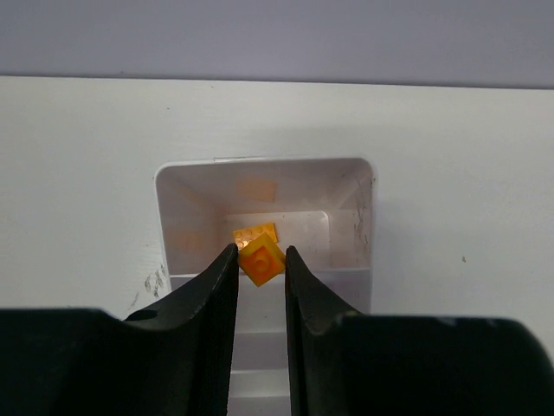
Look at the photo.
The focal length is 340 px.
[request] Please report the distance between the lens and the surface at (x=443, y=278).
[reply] 26.4 centimeters
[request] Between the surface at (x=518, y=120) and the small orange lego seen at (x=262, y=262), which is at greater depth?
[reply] the surface at (x=518, y=120)
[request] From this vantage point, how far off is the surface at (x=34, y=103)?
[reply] 29.7 centimeters
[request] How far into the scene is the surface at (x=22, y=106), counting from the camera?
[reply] 29.7 centimeters
